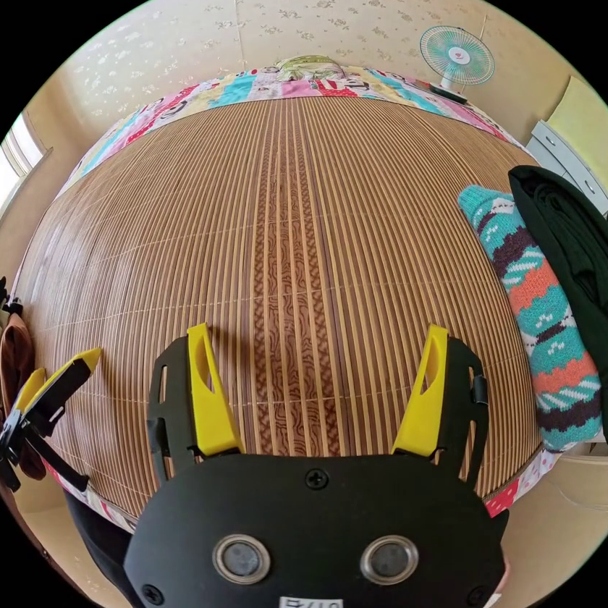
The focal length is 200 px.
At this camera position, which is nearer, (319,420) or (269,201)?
(319,420)

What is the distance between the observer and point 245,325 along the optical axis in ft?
0.494

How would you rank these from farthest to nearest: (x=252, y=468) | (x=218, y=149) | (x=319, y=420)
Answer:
(x=218, y=149) → (x=319, y=420) → (x=252, y=468)

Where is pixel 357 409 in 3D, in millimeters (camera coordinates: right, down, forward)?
(36, 72, 125)

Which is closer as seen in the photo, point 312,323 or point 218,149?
point 312,323

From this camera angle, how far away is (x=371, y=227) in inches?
7.07

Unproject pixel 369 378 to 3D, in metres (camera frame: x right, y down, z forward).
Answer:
(0.046, 0.052, 0.132)

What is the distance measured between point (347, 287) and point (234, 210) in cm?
14.3

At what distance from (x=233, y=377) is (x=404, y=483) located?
12.7 cm

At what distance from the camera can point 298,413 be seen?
126 mm

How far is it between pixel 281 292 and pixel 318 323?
0.038m

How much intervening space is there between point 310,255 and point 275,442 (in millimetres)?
147

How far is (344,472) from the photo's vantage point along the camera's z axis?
0.136 ft

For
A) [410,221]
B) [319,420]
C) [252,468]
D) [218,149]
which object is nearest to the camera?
[252,468]

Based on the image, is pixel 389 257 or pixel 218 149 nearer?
pixel 389 257

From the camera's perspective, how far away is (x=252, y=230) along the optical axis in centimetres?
18.4

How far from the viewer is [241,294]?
0.160m

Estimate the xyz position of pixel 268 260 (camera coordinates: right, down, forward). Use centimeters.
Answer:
(-3.0, -3.6, 17.0)

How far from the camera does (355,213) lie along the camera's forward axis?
0.609 feet

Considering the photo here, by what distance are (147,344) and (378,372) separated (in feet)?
0.635

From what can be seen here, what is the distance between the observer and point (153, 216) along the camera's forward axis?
0.207m

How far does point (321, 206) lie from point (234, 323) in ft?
0.448

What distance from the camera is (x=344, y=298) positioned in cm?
15.4
